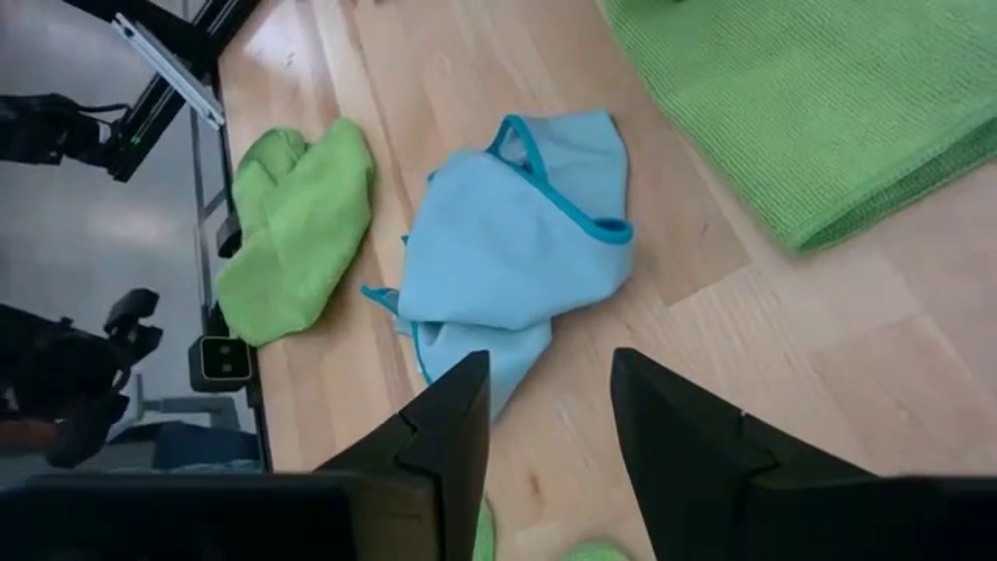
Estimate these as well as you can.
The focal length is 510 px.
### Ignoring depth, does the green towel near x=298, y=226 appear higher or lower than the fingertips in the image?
In the image, the green towel near x=298, y=226 appears higher than the fingertips.

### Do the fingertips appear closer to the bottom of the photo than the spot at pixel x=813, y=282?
Yes.

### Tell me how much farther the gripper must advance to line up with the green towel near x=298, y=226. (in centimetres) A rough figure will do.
Still 31 centimetres.

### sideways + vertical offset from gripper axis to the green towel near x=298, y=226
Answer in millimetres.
To center the green towel near x=298, y=226 on the tool axis, the gripper moves 177 millimetres to the left and 47 millimetres down.

